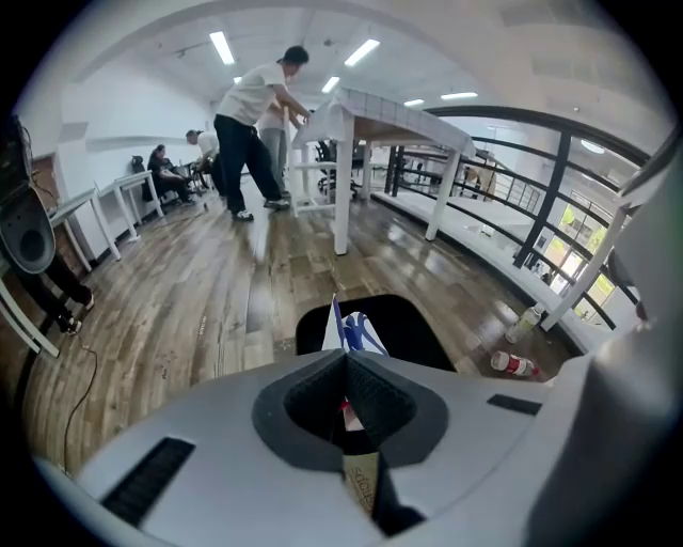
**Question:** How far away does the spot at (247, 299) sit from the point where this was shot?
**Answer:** roughly 615mm

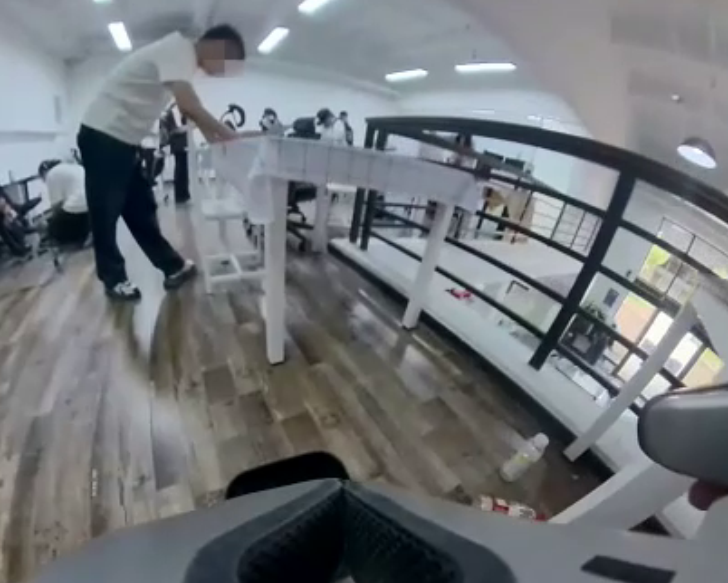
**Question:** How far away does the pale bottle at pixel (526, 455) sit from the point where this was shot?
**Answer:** roughly 643mm

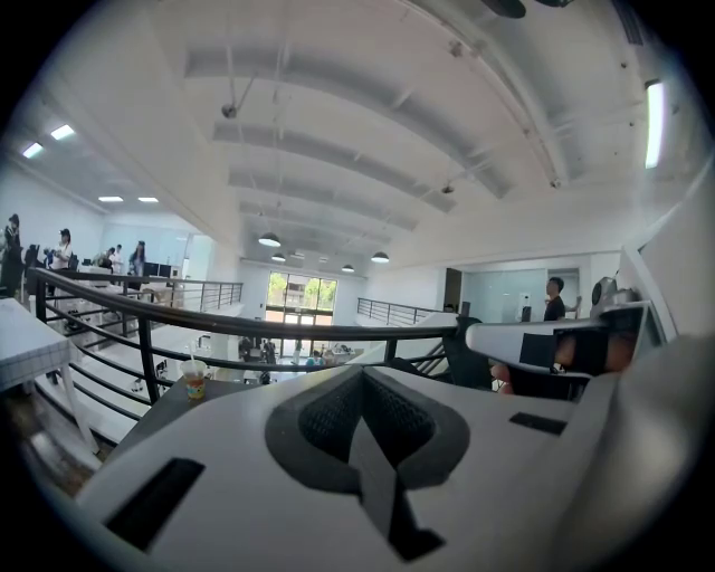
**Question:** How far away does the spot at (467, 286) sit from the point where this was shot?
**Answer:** roughly 5603mm

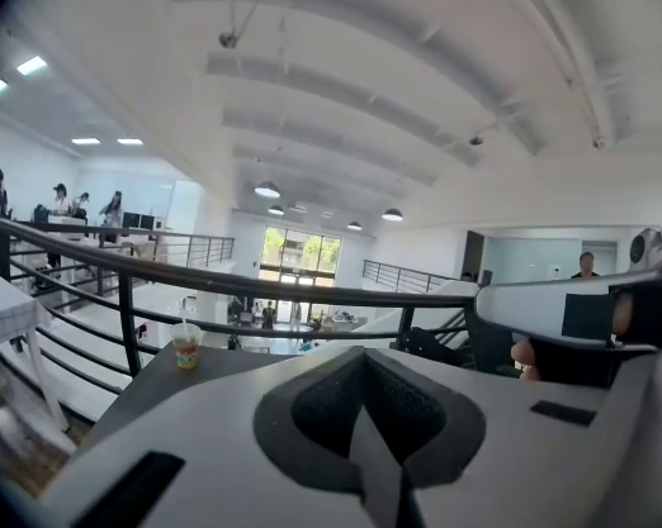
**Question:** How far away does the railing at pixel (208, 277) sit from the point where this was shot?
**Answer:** roughly 749mm

